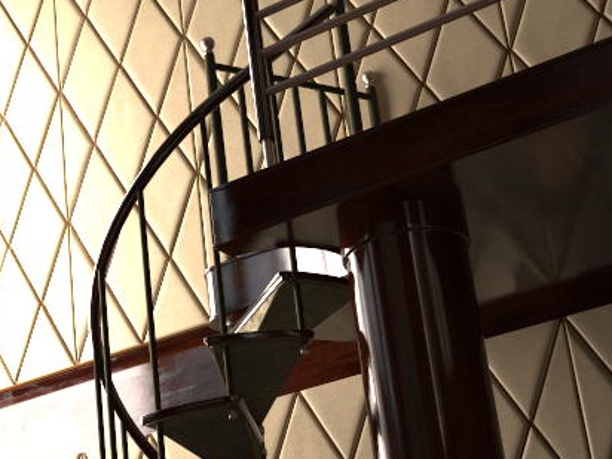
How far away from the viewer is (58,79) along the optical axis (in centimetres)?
538

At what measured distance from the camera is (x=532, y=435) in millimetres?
3917

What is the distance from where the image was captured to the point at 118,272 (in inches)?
193

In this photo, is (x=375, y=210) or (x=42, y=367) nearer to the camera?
(x=375, y=210)

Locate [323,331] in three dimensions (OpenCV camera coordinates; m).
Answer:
(0.05, 0.31, 4.05)

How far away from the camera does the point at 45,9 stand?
5.55 m

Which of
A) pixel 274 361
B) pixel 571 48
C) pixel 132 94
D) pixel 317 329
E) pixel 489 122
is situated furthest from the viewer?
pixel 132 94

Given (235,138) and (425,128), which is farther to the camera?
(235,138)

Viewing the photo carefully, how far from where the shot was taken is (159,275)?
15.7 feet

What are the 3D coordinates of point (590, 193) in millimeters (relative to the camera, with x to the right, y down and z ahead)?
(706, -85, 3381)

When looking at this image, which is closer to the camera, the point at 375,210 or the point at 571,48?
the point at 375,210

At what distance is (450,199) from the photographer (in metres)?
3.31

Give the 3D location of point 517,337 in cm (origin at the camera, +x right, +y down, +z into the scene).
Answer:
(64, 33, 404)

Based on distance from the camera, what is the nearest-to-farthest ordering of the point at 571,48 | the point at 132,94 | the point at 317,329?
the point at 317,329, the point at 571,48, the point at 132,94

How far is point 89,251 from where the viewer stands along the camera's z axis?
5.00 m

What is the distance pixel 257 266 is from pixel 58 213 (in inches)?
62.0

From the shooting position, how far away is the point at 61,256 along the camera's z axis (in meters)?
5.07

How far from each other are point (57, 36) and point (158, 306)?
4.56 feet

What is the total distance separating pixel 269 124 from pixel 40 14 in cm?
240

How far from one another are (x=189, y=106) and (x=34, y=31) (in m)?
0.96

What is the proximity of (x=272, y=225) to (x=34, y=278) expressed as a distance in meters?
2.04

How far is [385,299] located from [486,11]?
1597 millimetres

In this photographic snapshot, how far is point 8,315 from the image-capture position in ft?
16.7
